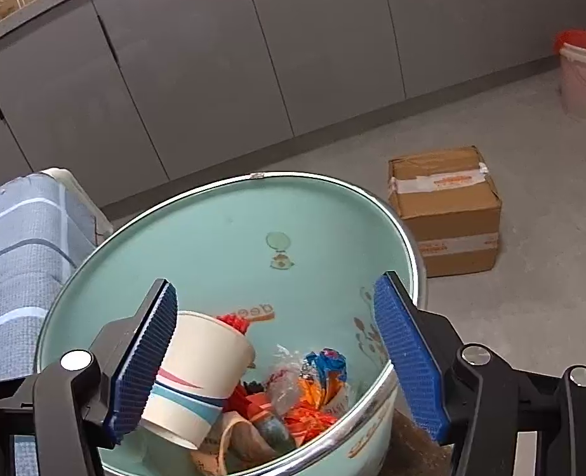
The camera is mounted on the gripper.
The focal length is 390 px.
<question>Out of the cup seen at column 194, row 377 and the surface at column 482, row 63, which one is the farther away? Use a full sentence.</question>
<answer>Comparing the surface at column 482, row 63 and the cup seen at column 194, row 377, the more distant object is the surface at column 482, row 63.</answer>
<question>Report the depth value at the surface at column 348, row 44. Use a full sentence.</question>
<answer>From the look of it, the surface at column 348, row 44 is 108.1 cm from the camera.</answer>
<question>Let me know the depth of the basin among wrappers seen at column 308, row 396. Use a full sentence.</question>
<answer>The camera's distance to the basin among wrappers seen at column 308, row 396 comes out to 27.6 cm.</answer>
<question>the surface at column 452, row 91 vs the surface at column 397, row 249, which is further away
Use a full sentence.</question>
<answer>Between the surface at column 452, row 91 and the surface at column 397, row 249, the one lying at greater depth is the surface at column 452, row 91.</answer>
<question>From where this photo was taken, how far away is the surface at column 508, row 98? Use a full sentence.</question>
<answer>The camera's distance to the surface at column 508, row 98 comes out to 122.6 cm.</answer>
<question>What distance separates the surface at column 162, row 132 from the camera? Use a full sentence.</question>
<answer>From the lens, the surface at column 162, row 132 is about 111.7 cm away.</answer>
